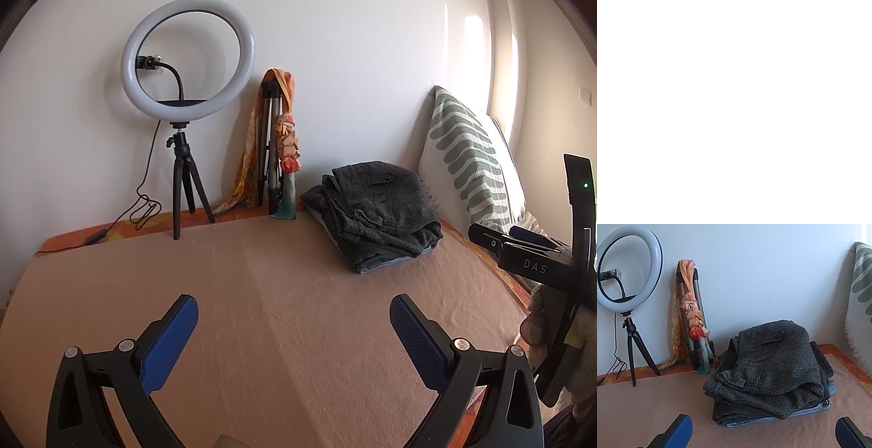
Prompt: How far from the camera would you say the pants at (x=769, y=372) is? Use centimeters.
Response: 30.0 cm.

Prompt: How far from the camera would you say the point at (x=821, y=235) is? Use centimeters.
Response: 46.1 cm.

Prompt: How far from the camera would you say the point at (x=807, y=391) is? Use centimeters.
Response: 27.9 cm.

Prompt: How far from the camera would you say the point at (x=731, y=254) is? Use centimeters.
Response: 48.2 cm.

